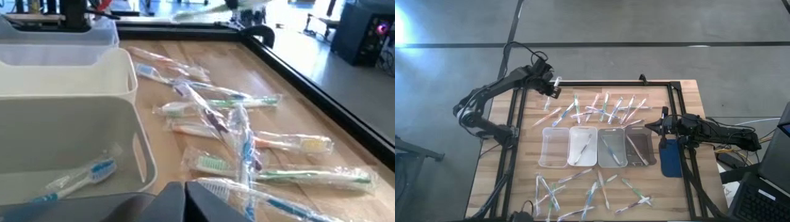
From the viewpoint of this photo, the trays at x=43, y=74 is 42.4 cm away.
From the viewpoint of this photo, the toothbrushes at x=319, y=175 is 38.2 cm away.
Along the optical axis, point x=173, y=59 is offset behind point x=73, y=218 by 45.7 cm.
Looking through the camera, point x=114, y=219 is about 21.1 cm away.
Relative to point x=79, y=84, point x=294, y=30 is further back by 388.4 cm.
